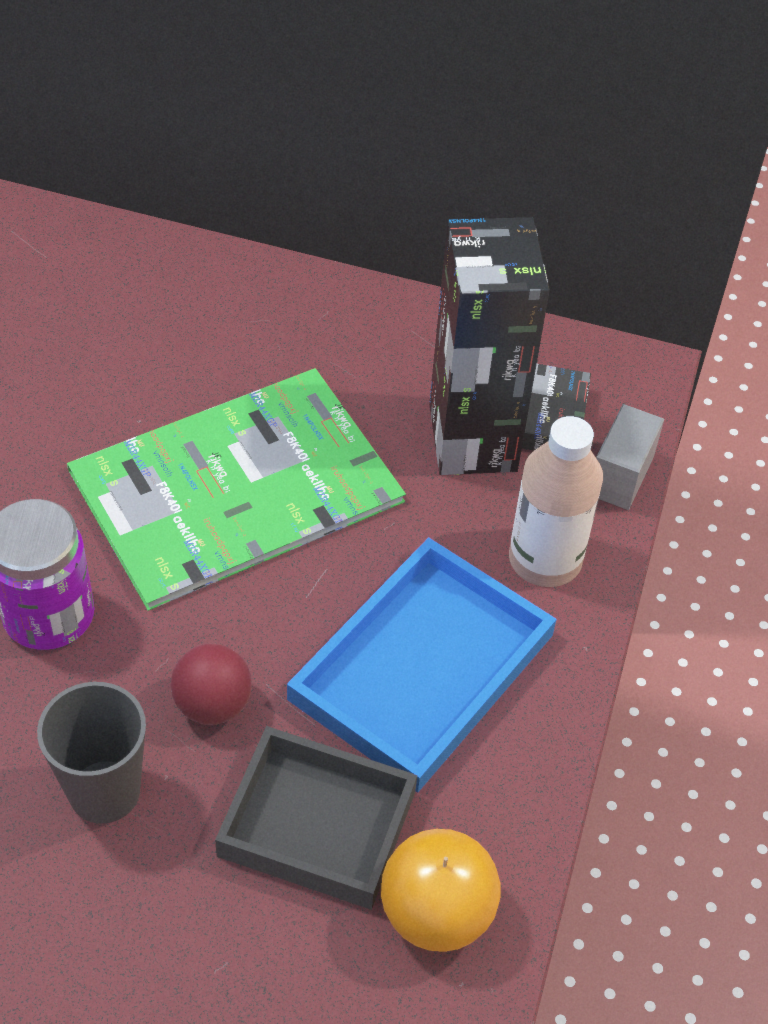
<question>So how far is the jar @ (x=43, y=575) from the book @ (x=233, y=487) in millimeters? Format: JSON</question>
<answer>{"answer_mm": 205}</answer>
<question>Judging by depth only, is the book @ (x=233, y=487) nearer to the viewer than the tray @ (x=316, y=817)? Format: JSON</question>
<answer>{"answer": false}</answer>
<question>Give the 3D distance separating the tray @ (x=316, y=817) and point (x=174, y=582). Give it in millimeters. Format: JSON</question>
<answer>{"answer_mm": 217}</answer>
<question>Would point (x=446, y=874) be more than 1900 mm from the camera in this shot? Format: JSON</question>
<answer>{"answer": false}</answer>
<question>The jar @ (x=43, y=575) — depth in millimeters? Format: JSON</question>
<answer>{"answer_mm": 1082}</answer>
<question>Compare the depth of point (x=664, y=250) and point (x=200, y=530). Which is farther? Format: JSON</question>
<answer>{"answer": "point (x=664, y=250)"}</answer>
